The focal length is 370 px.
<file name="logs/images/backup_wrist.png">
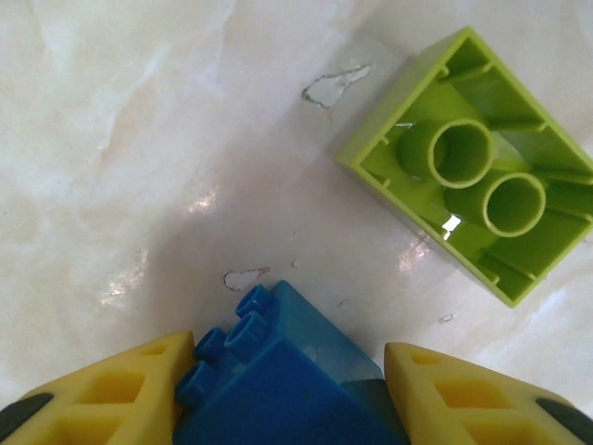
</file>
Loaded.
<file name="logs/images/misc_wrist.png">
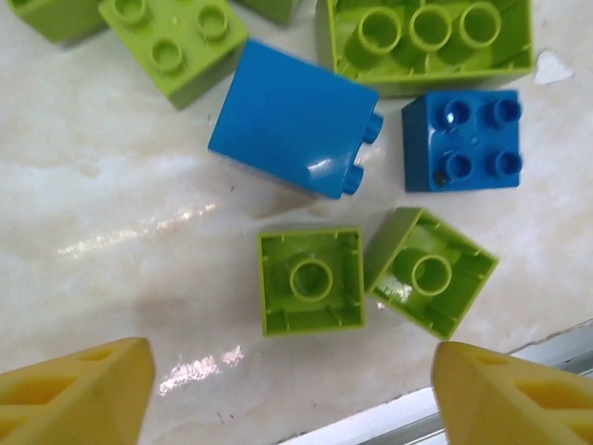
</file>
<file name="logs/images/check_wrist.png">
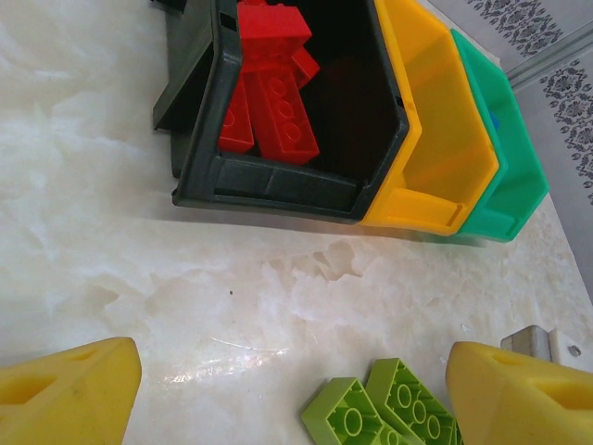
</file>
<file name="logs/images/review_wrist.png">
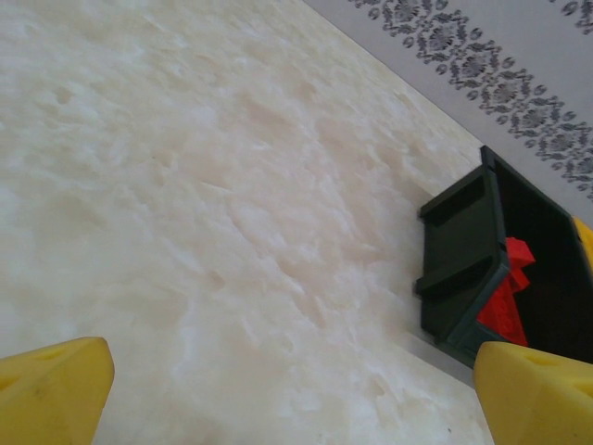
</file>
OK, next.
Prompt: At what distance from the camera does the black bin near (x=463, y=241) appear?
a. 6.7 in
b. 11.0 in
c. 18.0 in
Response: b

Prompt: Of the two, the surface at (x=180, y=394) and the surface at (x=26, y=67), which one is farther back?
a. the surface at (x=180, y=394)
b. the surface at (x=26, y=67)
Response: b

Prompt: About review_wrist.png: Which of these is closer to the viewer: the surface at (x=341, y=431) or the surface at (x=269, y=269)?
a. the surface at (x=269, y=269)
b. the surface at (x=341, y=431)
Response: b

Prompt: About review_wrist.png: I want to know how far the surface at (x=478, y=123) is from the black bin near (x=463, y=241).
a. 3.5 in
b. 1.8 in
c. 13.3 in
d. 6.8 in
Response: c

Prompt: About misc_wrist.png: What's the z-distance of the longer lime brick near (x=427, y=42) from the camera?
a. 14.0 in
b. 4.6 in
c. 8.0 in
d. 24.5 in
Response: b

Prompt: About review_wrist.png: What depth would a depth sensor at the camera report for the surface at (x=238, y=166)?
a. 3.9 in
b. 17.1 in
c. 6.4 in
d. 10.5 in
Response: d

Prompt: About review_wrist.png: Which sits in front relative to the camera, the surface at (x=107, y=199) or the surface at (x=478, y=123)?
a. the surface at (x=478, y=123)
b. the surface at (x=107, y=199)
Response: b

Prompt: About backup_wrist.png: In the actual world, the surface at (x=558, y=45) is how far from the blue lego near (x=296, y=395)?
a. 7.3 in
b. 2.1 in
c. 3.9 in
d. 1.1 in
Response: c

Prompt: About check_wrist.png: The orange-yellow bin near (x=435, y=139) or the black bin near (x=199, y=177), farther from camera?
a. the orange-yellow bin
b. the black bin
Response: a

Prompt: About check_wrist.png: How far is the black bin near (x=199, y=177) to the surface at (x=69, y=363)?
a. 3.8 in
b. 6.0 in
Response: a

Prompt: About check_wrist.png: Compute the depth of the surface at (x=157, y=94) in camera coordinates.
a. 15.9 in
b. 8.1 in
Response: b

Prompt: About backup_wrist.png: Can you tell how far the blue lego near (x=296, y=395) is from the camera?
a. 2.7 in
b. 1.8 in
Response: a

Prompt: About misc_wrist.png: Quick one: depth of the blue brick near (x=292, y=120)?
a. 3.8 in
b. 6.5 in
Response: a

